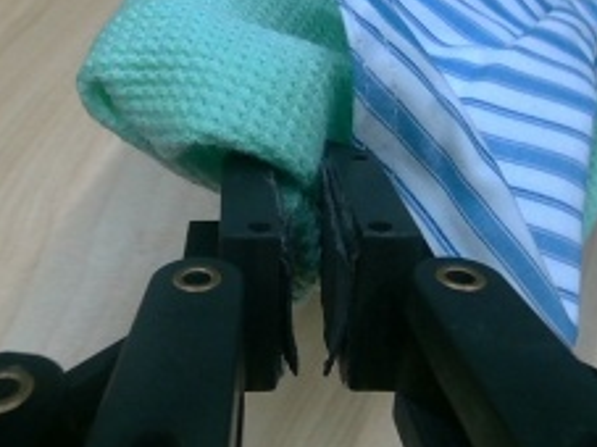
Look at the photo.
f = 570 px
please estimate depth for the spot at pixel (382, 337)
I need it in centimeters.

8.3 centimeters.

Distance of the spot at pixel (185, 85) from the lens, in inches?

4.0 inches.

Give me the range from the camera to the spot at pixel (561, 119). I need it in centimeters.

12.5 centimeters.

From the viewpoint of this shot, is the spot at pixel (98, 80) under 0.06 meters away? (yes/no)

No.

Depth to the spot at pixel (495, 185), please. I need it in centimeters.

10.8 centimeters.

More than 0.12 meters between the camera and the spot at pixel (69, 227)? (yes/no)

Yes.

